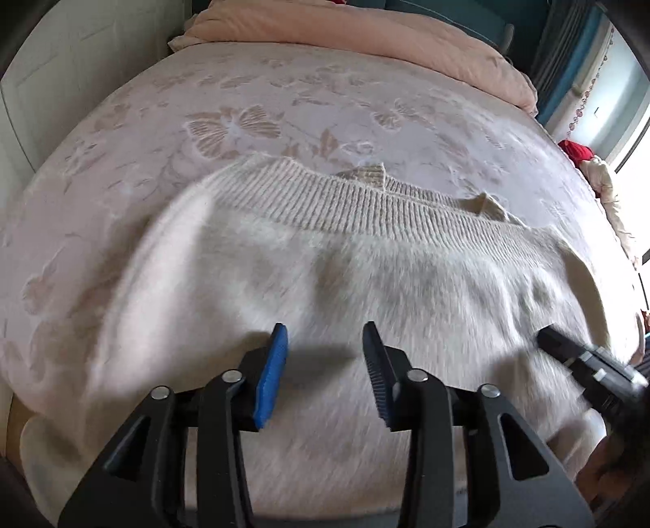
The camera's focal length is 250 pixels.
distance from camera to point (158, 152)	8.6 inches
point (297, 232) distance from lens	6.5 inches
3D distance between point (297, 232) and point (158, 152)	8.2 inches
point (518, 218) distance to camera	10.7 inches
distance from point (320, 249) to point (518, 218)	12.0 inches
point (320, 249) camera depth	6.3 inches
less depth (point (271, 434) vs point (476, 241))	Point (271, 434)
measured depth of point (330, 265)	6.1 inches
